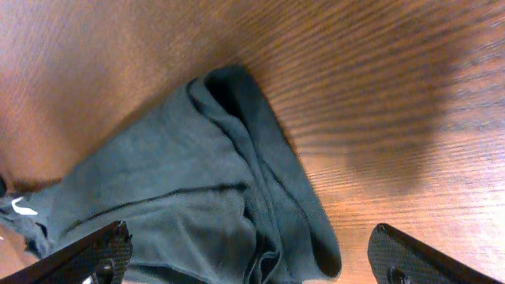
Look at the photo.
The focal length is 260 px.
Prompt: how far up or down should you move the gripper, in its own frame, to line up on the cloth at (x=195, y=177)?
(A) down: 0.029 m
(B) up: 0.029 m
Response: A

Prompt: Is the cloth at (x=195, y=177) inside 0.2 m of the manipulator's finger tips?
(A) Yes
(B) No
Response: A

